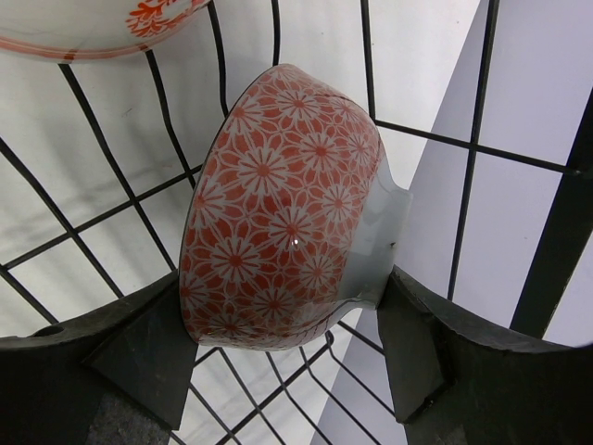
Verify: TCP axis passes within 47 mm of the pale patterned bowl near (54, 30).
No.

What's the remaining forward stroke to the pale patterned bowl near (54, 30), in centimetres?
About 0.6 cm.

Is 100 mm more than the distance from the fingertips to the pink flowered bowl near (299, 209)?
Yes.

